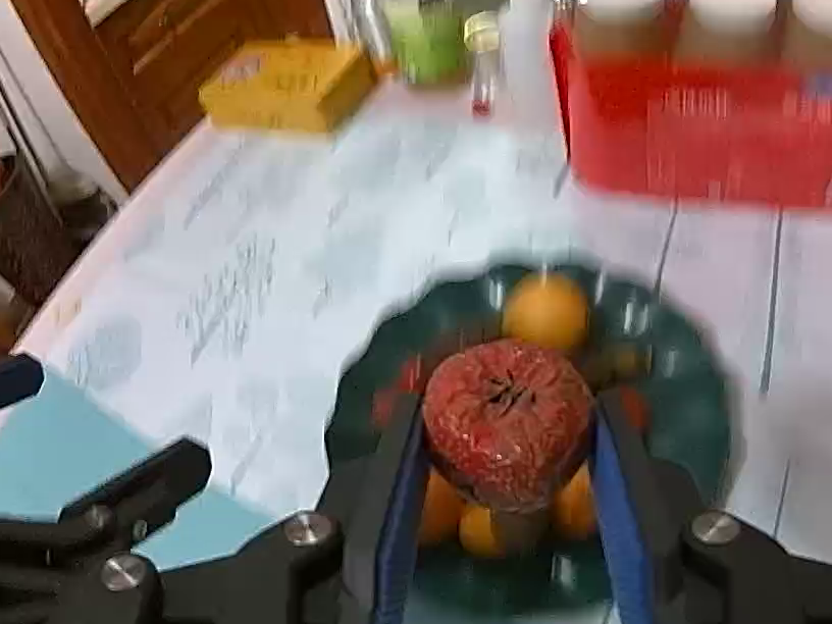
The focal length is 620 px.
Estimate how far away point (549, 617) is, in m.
0.297
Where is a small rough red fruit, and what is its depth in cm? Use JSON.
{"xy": [508, 408], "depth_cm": 10.6}
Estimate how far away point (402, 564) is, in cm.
8.4
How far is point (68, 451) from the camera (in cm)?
39.8
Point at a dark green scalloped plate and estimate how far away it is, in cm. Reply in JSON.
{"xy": [689, 430], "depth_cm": 34.2}
